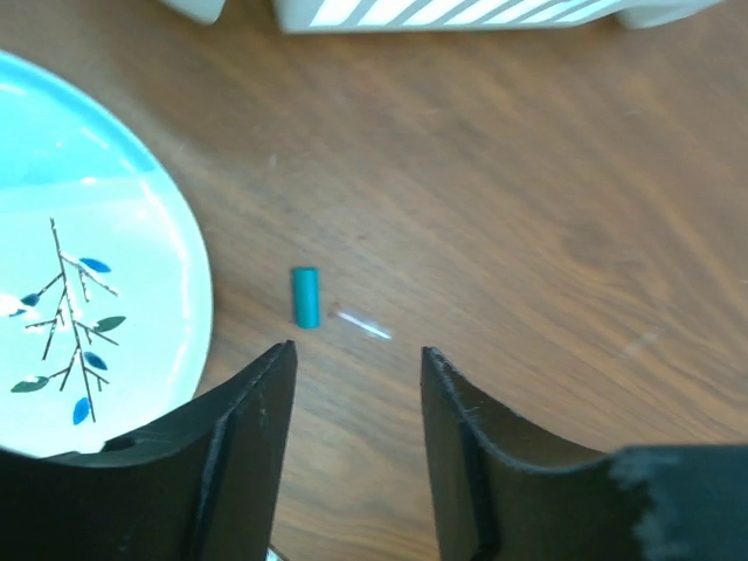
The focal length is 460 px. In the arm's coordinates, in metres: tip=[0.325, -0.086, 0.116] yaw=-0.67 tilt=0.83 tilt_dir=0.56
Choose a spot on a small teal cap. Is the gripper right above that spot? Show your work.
Small teal cap: at (307, 312)
Going straight down, the gripper lands at: (302, 319)
Error right in the picture ≈ 0.003 m
Error up in the picture ≈ 0.004 m
Picture right, in the arm's axes = (cos(yaw), sin(yaw)) = (cos(-0.67), sin(-0.67)) = (0.784, -0.621)
Picture up, in the arm's axes = (-sin(yaw), cos(yaw)) = (0.621, 0.784)
Move = error right * picture right + error up * picture up = 0.003 * (0.784, -0.621) + 0.004 * (0.621, 0.784) = (0.005, 0.001) m
Goal = tip + move = (0.325, -0.086) + (0.005, 0.001) = (0.330, -0.085) m
Length of the move = sqrt(0.005^2 + 0.001^2) = 0.005 m
Lined up (within 0.02 m)? 0.005 < 0.02, so yes
